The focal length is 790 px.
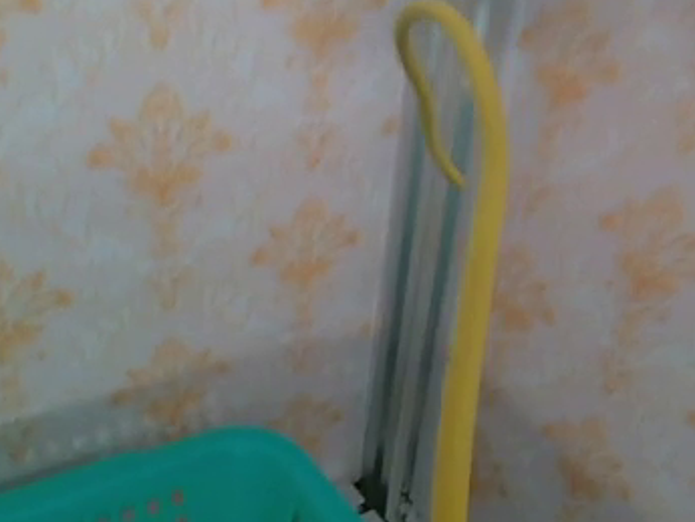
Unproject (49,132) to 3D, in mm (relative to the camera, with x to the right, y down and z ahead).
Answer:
(-112, -49, 322)

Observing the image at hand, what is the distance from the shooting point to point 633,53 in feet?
1.015

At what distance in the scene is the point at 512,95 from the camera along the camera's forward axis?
0.373 metres

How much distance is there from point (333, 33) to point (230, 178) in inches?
3.16

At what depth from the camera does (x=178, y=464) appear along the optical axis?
0.354m

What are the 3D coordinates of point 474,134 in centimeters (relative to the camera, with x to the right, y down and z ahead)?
(6.2, -6.2, 38.2)

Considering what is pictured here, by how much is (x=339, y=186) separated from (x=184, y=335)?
0.106 m

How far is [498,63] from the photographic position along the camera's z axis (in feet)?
1.214

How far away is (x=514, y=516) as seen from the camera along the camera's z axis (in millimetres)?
446

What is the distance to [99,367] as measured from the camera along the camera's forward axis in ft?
1.261

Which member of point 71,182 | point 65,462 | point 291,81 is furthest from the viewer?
point 65,462

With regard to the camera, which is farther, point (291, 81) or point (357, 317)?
point (357, 317)

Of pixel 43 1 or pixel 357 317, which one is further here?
pixel 357 317

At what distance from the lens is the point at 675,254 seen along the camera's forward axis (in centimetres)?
31.1

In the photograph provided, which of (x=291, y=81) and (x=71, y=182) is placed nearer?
(x=71, y=182)

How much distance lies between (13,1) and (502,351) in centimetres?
27.5

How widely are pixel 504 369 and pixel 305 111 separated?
173mm

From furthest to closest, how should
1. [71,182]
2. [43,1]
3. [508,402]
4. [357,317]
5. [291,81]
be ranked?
[357,317], [508,402], [291,81], [71,182], [43,1]

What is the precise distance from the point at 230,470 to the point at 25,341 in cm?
10.4

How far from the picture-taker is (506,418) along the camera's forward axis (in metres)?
0.432

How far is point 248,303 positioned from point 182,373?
0.048 m

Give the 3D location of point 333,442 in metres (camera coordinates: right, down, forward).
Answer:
(-0.008, 0.114, 0.497)

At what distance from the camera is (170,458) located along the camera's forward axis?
355 mm
